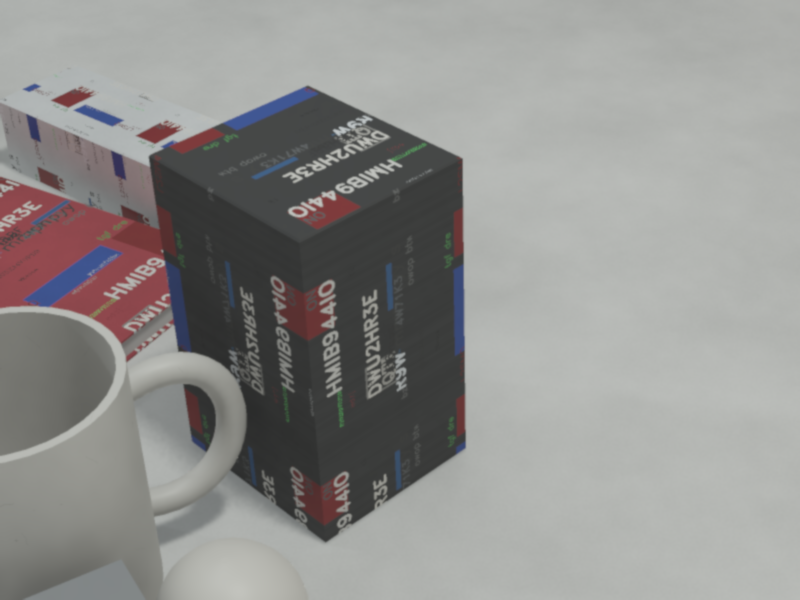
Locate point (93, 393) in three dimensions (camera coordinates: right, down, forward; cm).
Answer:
(-9.9, 3.0, 46.8)

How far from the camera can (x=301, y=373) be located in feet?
1.485

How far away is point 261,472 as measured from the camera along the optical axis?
1.651 ft

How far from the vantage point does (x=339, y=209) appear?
1.423 feet

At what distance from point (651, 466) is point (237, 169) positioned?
184 mm

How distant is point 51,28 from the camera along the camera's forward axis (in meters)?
0.847

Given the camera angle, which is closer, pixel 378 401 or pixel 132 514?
pixel 132 514

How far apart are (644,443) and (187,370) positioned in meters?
0.175

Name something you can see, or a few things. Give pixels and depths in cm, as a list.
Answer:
- mug (98,463): 41.8 cm

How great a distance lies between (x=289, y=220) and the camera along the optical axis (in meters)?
0.430

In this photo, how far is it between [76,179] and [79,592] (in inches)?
11.95

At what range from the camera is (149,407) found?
0.554 m

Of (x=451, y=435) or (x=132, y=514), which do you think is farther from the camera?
(x=451, y=435)

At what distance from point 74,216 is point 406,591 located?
0.268m

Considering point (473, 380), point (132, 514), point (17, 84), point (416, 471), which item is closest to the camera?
point (132, 514)

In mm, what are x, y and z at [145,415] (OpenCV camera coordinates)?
(-97, 44, 550)

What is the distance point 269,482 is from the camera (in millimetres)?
502

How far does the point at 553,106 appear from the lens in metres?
0.745
